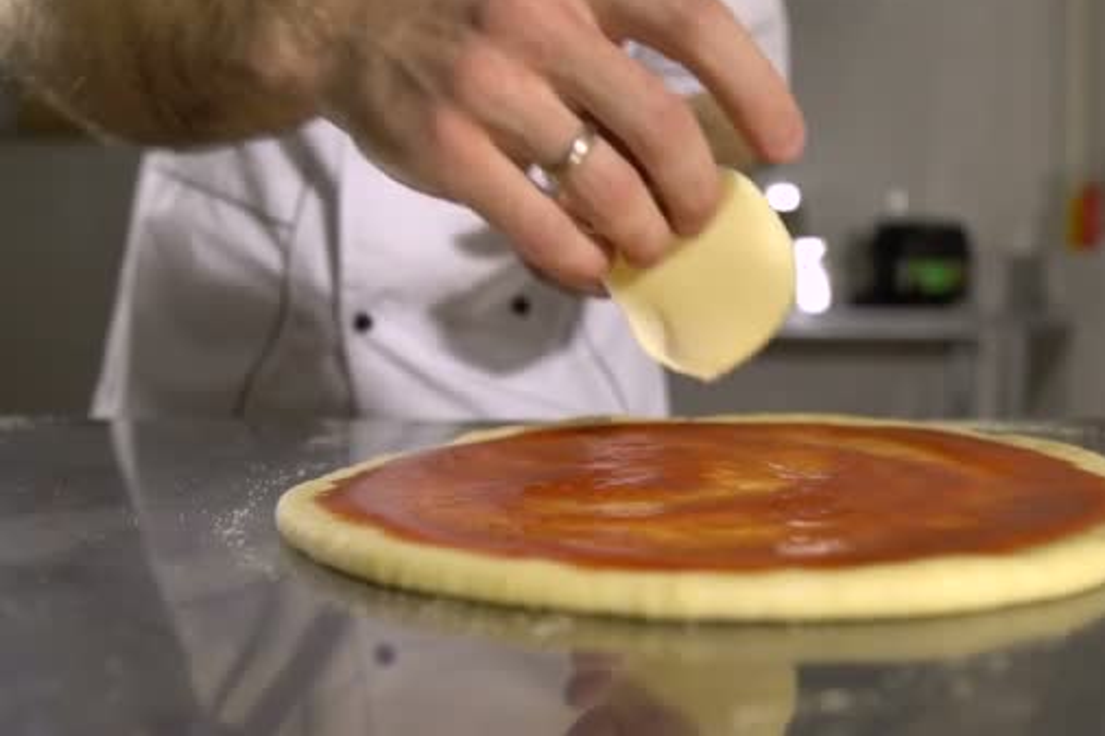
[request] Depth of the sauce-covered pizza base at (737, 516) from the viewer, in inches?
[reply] ~27.9 inches.
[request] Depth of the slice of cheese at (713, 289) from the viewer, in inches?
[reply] ~32.3 inches.
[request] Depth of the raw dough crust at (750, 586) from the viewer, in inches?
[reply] ~24.8 inches.
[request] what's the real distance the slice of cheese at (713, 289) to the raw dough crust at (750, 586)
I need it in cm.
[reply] ~21.5 centimetres.
